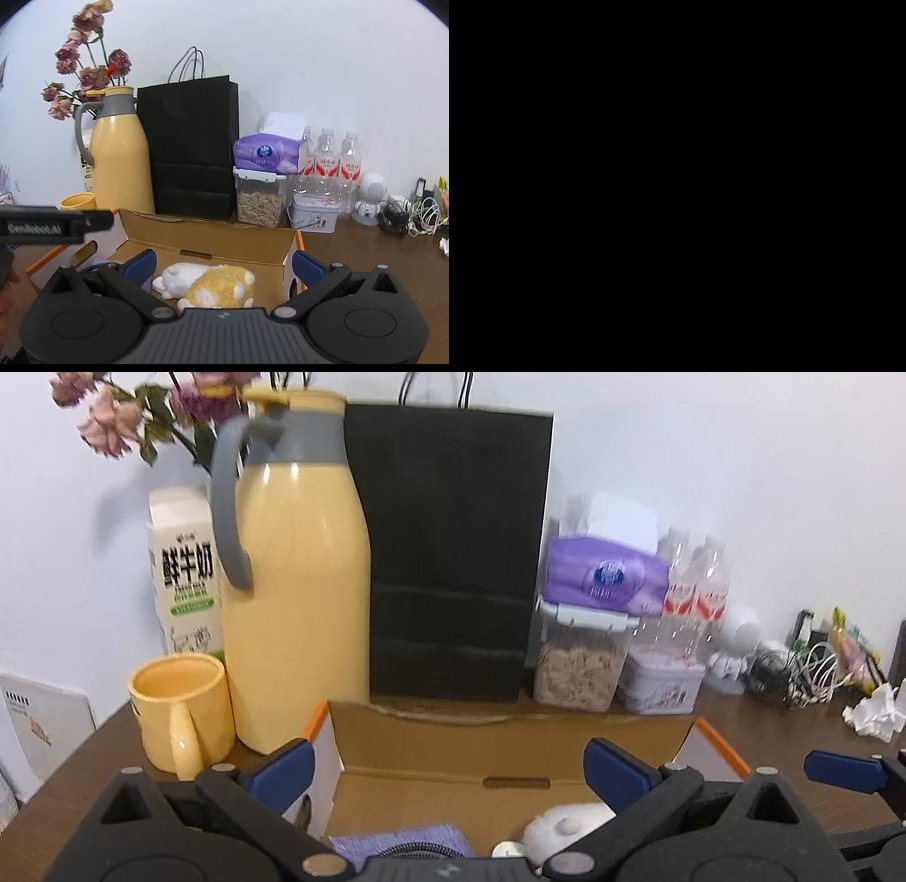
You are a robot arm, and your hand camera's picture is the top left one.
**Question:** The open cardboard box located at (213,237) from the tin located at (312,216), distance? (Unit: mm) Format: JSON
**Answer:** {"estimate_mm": 225}

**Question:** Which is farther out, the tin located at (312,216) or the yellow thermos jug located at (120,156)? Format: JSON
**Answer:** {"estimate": "tin"}

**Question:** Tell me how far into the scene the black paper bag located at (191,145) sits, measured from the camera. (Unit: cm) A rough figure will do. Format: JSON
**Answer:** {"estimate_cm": 46}

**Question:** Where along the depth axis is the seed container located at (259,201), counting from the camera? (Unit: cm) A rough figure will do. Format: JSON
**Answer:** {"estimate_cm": 44}

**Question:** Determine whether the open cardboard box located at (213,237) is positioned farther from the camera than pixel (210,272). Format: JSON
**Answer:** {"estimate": true}

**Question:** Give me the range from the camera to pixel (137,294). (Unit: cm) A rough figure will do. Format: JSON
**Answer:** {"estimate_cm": 6}

